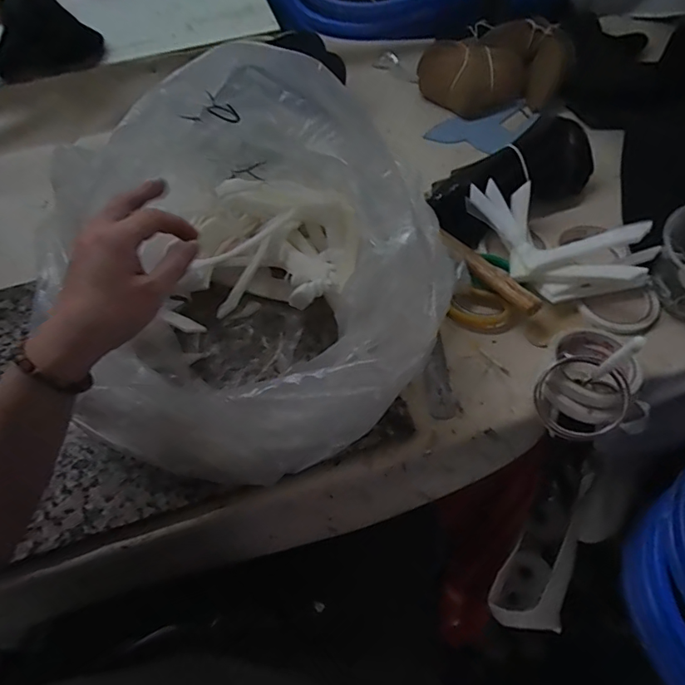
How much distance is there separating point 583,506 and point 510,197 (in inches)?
16.00

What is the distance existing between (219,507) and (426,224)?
0.340 m

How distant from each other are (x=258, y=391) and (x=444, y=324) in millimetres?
261

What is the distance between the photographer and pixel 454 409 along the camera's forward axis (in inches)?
20.47

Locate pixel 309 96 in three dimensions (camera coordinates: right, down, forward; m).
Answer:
(-0.027, -0.205, 0.404)

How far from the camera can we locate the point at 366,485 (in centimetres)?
49.2

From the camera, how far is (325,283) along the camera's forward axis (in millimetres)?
463

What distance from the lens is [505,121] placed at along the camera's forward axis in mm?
763

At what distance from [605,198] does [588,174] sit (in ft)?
0.131

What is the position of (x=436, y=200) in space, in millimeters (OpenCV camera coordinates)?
(120, -181, 621)

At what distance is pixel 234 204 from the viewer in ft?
1.891

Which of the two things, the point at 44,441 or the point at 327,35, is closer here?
the point at 44,441

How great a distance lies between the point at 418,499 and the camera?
52.0 centimetres

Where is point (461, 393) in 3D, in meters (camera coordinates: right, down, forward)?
(0.130, 0.056, 0.528)

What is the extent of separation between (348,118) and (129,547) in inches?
16.89

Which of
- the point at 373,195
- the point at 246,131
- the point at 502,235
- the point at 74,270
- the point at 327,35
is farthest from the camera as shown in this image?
the point at 327,35

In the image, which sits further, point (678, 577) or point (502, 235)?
point (502, 235)

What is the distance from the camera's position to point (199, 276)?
51.7 centimetres

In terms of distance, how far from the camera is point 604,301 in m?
0.574

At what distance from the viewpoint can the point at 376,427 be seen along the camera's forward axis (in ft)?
1.601

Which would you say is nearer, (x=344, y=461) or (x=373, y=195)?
(x=373, y=195)

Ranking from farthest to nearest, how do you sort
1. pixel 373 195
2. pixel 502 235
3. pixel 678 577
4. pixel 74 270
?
pixel 502 235
pixel 678 577
pixel 373 195
pixel 74 270

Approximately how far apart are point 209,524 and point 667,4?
3.675 ft
